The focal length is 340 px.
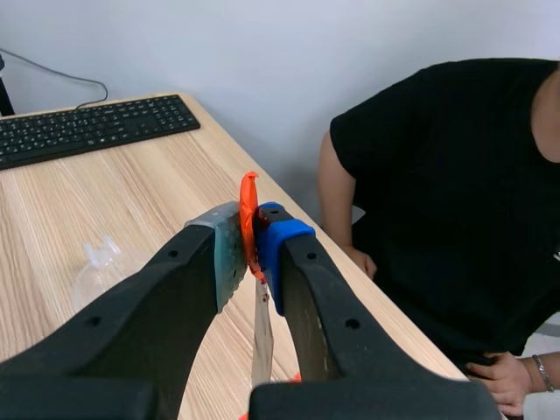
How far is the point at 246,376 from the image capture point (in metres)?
0.400

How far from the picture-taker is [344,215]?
2.466ft

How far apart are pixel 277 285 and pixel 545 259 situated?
1.833 ft

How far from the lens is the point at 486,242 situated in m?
0.534

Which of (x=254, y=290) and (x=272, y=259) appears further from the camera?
(x=254, y=290)

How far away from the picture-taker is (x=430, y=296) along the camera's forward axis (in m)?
0.617

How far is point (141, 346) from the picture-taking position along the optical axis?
0.068 meters

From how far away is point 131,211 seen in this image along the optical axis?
20.86 inches

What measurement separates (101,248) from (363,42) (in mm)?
623

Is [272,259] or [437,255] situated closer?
[272,259]

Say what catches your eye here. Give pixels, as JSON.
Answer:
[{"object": "strip", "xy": [262, 343]}]

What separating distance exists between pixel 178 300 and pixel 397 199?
0.592m

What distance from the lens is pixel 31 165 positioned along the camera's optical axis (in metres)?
0.548

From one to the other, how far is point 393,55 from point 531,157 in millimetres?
369

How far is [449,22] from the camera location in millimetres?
666

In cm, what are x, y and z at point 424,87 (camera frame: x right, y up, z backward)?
(22.8, 19.7, -55.6)

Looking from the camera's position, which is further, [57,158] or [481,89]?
[57,158]

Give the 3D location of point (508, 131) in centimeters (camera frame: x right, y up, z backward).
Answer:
(32.0, 11.0, -48.6)
